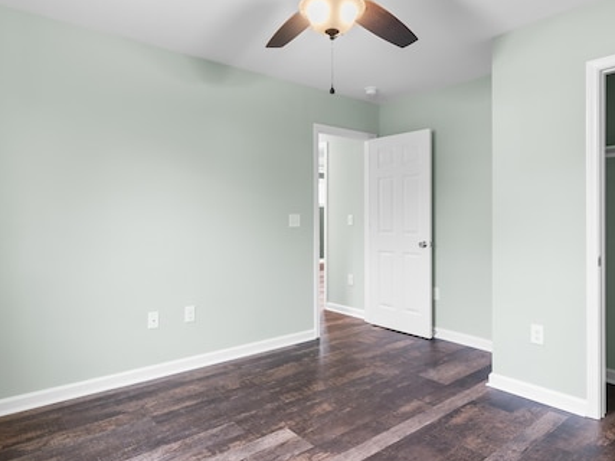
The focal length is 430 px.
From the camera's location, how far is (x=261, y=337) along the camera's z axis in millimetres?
3792

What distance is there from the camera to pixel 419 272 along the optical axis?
416cm

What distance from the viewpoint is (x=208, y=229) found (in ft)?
11.4

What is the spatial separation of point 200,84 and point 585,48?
2.64m

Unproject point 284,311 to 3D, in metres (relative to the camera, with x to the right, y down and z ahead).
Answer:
(-0.20, 0.74, 3.95)

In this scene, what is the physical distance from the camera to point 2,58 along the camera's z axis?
2.66 metres

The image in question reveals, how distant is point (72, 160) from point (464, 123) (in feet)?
10.4

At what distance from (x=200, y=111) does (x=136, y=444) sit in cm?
234

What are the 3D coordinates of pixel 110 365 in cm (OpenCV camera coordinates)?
(-135, 93, 304)

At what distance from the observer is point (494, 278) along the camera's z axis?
2.95 metres

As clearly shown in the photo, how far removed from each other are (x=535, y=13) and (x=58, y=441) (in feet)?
11.9

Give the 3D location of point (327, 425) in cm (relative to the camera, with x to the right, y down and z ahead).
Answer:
(12, 110, 243)

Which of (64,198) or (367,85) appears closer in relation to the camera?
(64,198)

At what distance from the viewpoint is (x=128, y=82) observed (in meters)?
3.10

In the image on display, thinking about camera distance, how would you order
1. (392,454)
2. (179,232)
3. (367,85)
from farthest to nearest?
(367,85) > (179,232) > (392,454)

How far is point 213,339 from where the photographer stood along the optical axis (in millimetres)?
3509

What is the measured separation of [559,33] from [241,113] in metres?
2.37

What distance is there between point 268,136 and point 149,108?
3.37ft

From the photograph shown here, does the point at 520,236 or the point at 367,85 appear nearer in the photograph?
the point at 520,236

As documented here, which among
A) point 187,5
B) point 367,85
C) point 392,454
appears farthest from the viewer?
point 367,85

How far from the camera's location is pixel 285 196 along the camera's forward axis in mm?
3958

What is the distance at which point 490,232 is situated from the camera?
3.71m
